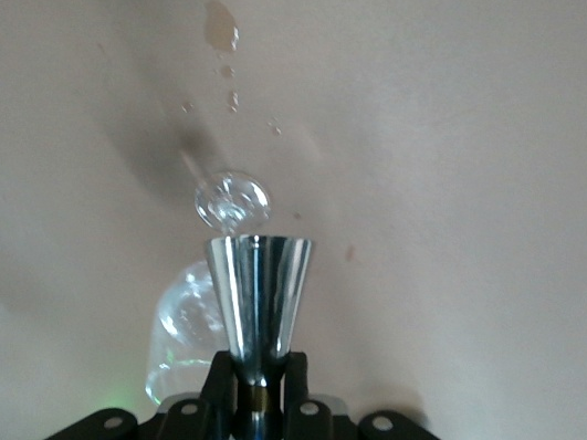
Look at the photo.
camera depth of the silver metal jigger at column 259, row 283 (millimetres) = 156
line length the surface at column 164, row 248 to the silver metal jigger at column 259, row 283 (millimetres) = 307
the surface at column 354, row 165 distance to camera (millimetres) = 380
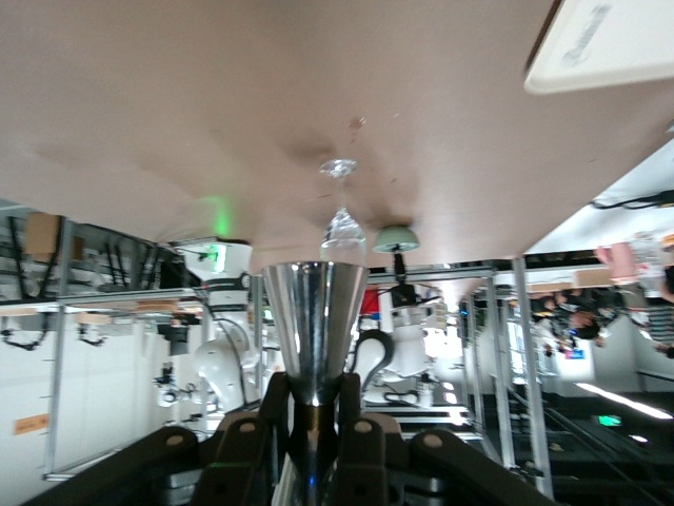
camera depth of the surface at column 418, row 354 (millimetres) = 944
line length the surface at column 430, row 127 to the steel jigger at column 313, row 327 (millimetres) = 512
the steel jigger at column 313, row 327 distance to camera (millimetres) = 142
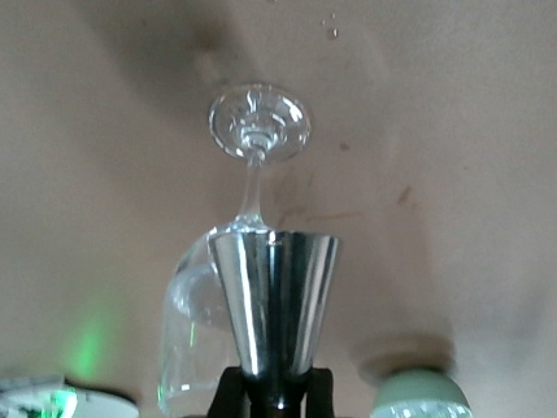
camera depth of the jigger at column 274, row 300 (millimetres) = 140
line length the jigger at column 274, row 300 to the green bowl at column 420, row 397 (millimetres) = 550
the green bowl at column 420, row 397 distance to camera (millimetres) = 615
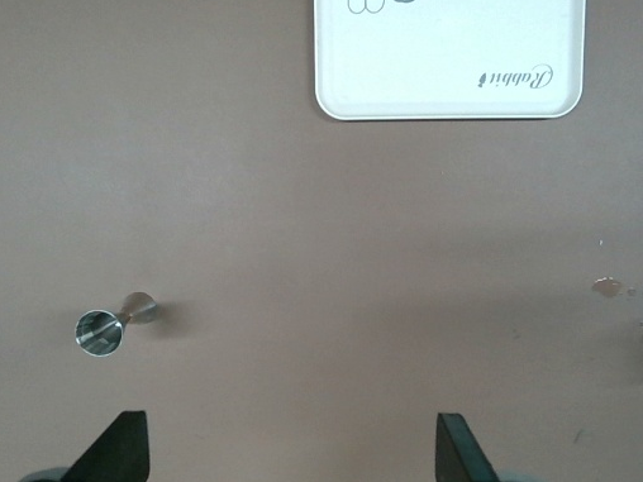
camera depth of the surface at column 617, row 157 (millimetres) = 585
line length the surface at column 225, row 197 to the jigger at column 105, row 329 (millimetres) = 199
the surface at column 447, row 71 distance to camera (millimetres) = 573
